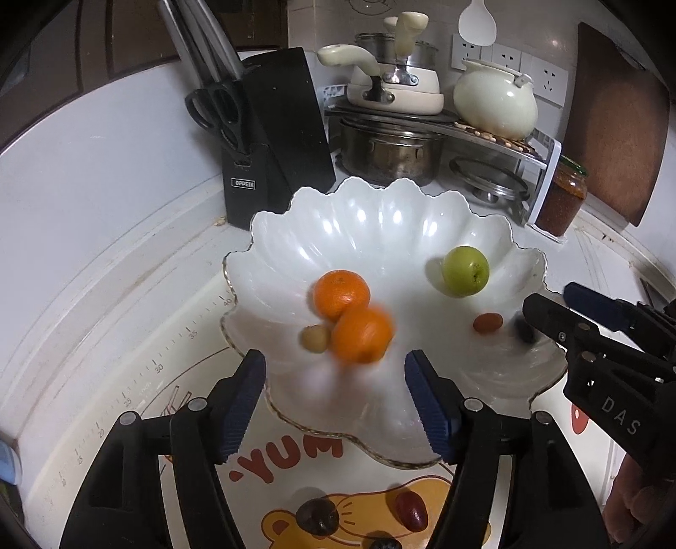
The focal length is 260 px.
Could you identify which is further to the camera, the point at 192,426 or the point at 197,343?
the point at 197,343

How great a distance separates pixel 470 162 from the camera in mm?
428

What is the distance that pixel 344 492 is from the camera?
136 millimetres

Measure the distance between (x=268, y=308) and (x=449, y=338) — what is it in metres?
0.157

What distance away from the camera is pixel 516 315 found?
0.201 meters

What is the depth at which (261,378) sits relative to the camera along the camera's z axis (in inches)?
4.04

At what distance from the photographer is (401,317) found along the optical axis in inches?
9.02

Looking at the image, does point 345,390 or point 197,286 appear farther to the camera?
point 197,286

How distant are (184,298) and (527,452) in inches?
11.95

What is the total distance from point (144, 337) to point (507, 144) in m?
0.540

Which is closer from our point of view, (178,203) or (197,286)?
(197,286)

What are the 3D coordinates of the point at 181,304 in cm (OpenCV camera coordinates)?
(-16.5, 1.9, 24.6)

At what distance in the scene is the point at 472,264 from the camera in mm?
215

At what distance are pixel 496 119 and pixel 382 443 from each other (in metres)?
0.456

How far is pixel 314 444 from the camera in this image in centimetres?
16.1

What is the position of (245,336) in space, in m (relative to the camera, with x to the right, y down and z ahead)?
(-0.056, 0.031, 0.154)

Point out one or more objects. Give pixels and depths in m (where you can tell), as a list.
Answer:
- small reddish fruit (488,323): 0.204 m
- printed cartoon mat (292,460): 0.152 m
- dark plum-like fruit (317,516)
- dark berry (383,544)
- small yellowish fruit (315,338): 0.200 m
- red oval fruit (411,511)

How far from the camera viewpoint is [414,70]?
0.288 metres
